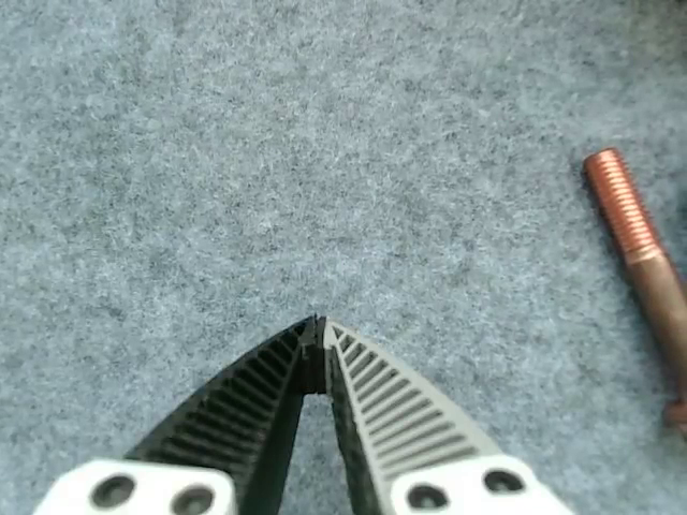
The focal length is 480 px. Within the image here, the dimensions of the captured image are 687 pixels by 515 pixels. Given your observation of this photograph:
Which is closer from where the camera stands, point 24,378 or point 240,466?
point 240,466

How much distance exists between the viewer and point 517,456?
12.8 centimetres

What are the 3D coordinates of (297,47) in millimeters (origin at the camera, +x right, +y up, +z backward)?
(-13, 63, -146)

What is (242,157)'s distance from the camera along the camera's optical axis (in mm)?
147

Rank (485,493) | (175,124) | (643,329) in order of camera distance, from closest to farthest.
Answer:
1. (485,493)
2. (643,329)
3. (175,124)

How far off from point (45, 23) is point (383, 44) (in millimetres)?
114

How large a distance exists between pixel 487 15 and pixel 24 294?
0.540 ft

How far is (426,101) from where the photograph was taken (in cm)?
13.9

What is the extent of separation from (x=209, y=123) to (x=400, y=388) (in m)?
0.100

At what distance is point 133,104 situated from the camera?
0.504ft

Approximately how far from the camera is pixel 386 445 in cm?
8.1

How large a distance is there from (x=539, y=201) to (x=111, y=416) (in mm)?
139

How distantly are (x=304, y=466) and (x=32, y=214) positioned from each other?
0.382 feet

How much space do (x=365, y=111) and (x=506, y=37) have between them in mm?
44

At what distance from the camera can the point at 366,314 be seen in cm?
13.7

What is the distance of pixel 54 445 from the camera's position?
0.486 ft

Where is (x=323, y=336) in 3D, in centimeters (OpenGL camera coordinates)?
(-0.5, -2.0, -12.1)

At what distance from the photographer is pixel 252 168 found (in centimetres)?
14.6

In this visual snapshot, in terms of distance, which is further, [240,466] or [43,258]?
[43,258]

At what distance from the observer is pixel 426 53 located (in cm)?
14.0

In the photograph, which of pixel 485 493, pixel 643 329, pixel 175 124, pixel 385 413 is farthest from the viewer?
pixel 175 124

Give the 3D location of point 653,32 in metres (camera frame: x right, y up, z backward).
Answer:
(0.084, 0.061, -0.131)

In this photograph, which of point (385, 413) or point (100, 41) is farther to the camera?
point (100, 41)
